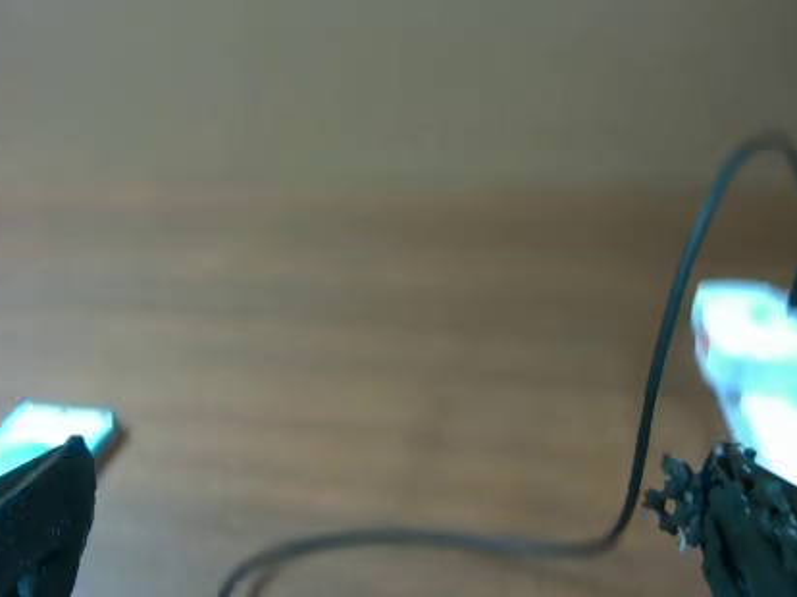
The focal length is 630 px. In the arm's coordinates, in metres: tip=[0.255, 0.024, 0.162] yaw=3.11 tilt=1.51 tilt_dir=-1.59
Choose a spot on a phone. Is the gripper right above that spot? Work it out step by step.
Phone: at (41, 424)
Where the gripper would land: below the picture
Offset right in the picture ≈ -0.209 m
Offset up in the picture ≈ 0.189 m
Picture right, in the arm's axes = (cos(yaw), sin(yaw)) = (cos(3.11), sin(3.11)) = (-1.000, 0.032)
Picture up, in the arm's axes = (-sin(yaw), cos(yaw)) = (-0.032, -1.000)
Move = offset right × picture right + offset up × picture up = -0.209 × (-1.000, 0.032) + 0.189 × (-0.032, -1.000) = (0.203, -0.196) m
Target = tip + move = (0.255, 0.024) + (0.203, -0.196) = (0.458, -0.172) m
Length of the move = √(0.203² + (-0.196)²) = 0.282 m
Lined up (within 0.02 m)? 0.282 ≥ 0.02, so no
